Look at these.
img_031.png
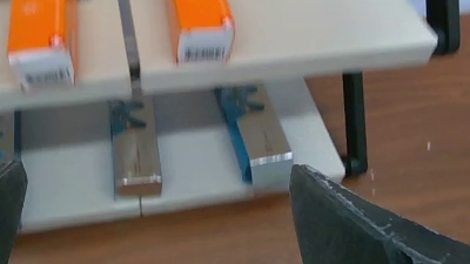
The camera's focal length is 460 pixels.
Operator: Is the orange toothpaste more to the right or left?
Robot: left
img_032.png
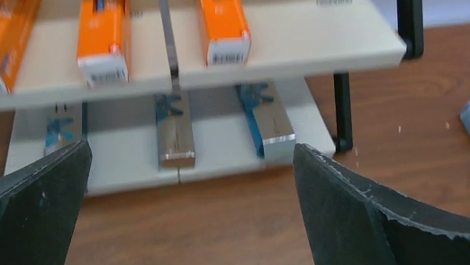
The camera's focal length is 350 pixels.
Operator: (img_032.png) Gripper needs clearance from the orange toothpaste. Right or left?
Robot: right
